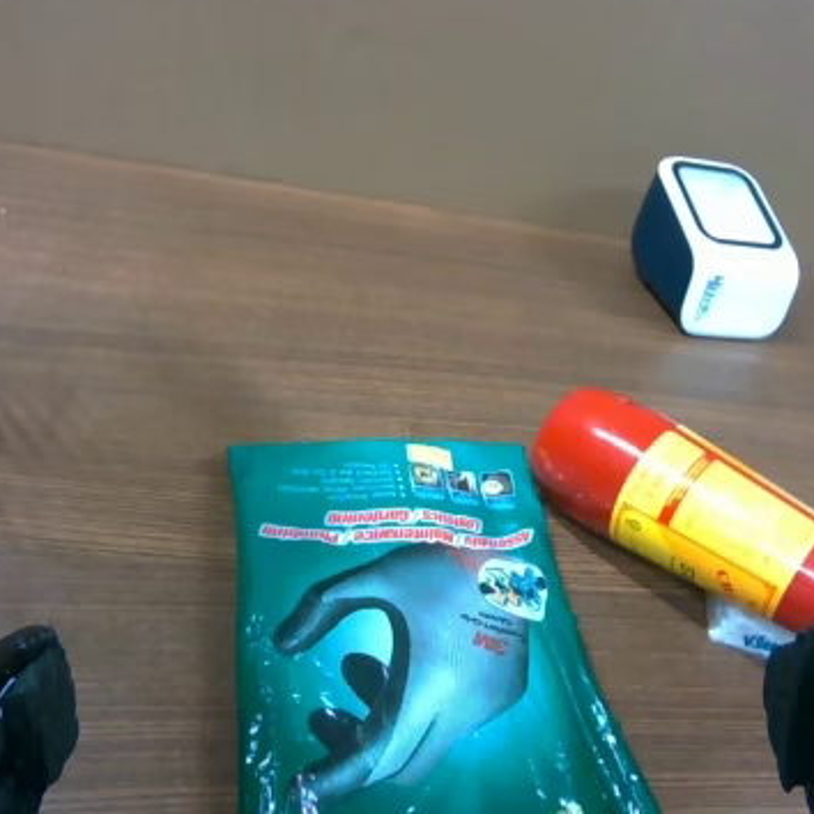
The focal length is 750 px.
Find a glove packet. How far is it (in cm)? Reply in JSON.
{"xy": [421, 709], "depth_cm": 24.3}
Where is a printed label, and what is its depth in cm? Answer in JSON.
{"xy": [702, 518], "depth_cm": 29.7}
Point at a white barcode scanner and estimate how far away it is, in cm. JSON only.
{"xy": [713, 251], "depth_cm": 50.6}
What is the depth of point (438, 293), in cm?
50.7
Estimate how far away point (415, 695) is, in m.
0.25
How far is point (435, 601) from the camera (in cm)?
27.9
